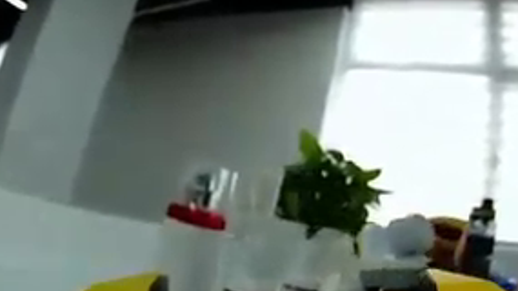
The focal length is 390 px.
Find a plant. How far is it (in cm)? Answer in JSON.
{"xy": [328, 191], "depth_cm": 97.0}
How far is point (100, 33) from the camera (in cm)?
278.2
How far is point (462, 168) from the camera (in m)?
2.20
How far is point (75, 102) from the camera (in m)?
2.61
